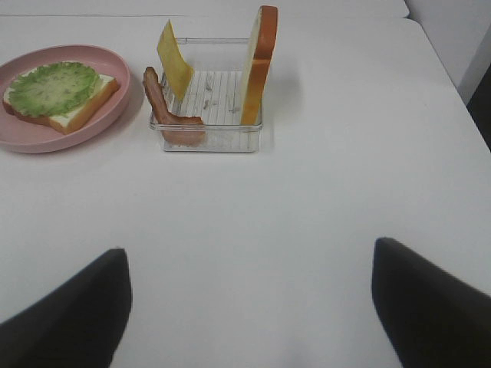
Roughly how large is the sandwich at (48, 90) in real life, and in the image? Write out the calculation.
Physical size ≈ 12.6 cm
Opposite edges: (15, 79), (100, 107)
Size in pixels = √((100 − 15)² + (107 − 79)²) = 89 px
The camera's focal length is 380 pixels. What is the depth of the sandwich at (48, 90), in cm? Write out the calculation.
Depth = focal length × physical size ÷ size in pixels = 380 × 12.6 ÷ 89 = 53.8 cm
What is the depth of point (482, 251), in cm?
38.6
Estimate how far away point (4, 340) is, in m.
0.072
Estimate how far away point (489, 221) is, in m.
0.409
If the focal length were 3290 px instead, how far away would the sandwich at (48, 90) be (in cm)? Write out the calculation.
Depth = focal length × physical size ÷ size in pixels = 3290 × 12.6 ÷ 89 = 465.8 cm
